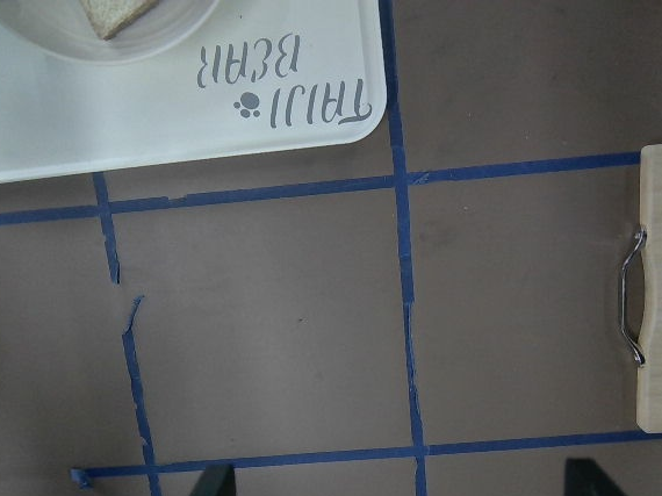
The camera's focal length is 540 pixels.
How far is the bread @ (110, 16) laterally from where the fingertips are? Tell me briefly. 20.2 cm left.
gripper pushed 60 cm where it points... still short of the bread @ (110, 16)? nope
how far is the bread @ (110, 16) off the gripper line vertically in the hand cam
Tell me briefly. Nudge it 23.0 cm up.
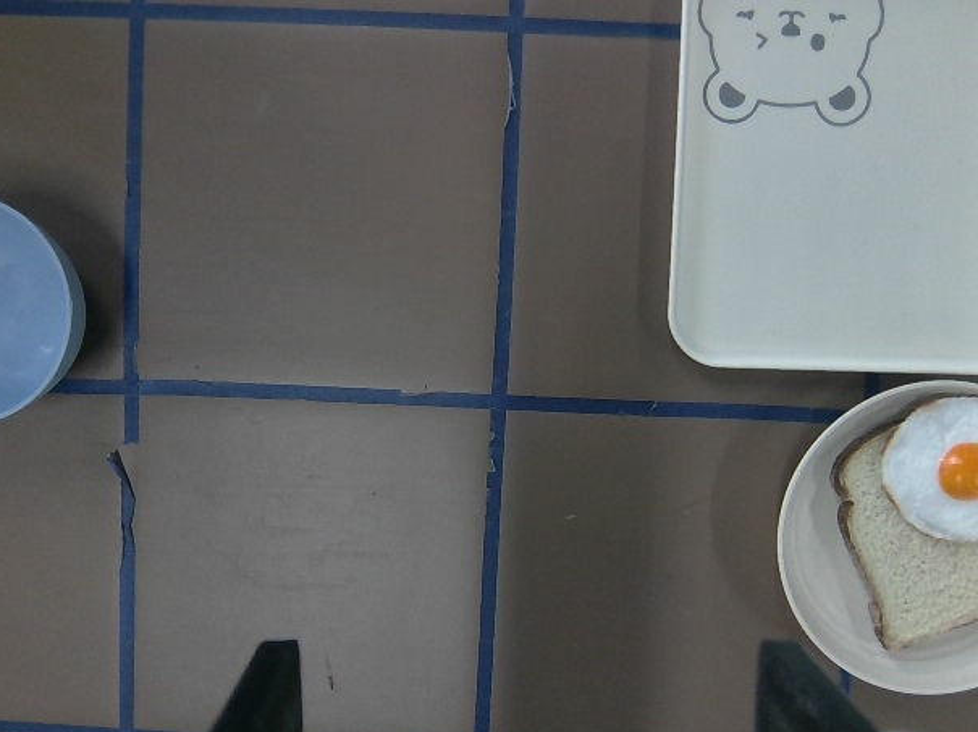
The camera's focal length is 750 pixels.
How far is the bread @ (922, 577) laterally from where the fingertips are? Tell me briefly. 27.5 cm right.
gripper pushed 47 cm where it points... still short of the bread @ (922, 577)? nope
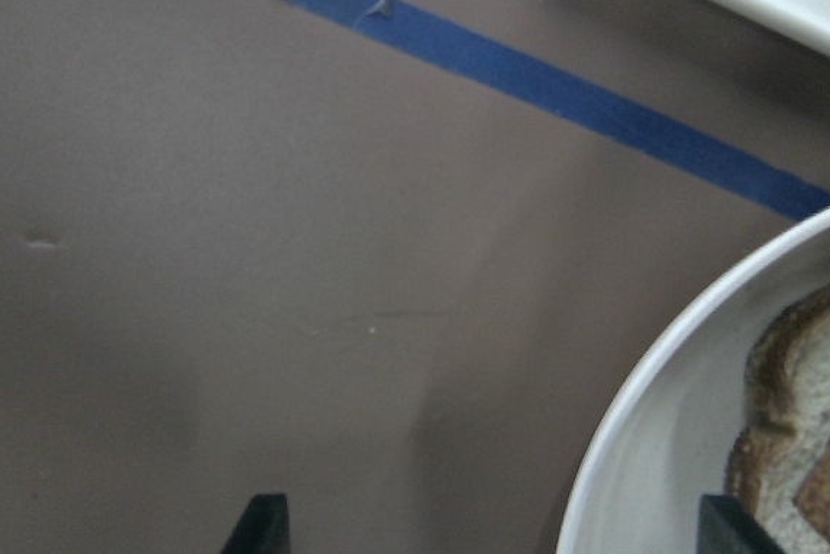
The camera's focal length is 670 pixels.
How far is the bread @ (813, 363) laterally from where the fingertips are? Tell me briefly. 7.4 cm right.
